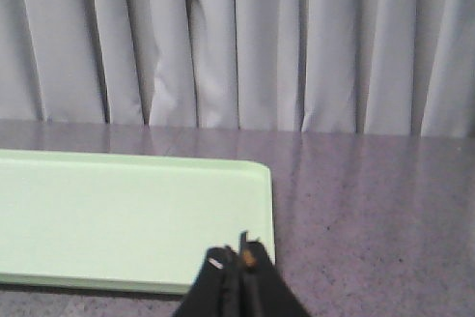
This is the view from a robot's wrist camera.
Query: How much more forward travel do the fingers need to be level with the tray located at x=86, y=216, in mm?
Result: around 276 millimetres
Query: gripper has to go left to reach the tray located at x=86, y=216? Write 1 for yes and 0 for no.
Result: 1
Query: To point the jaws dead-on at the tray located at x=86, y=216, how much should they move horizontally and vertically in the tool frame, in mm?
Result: left: 130 millimetres, down: 132 millimetres
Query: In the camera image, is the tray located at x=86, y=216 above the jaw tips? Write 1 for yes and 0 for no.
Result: 1
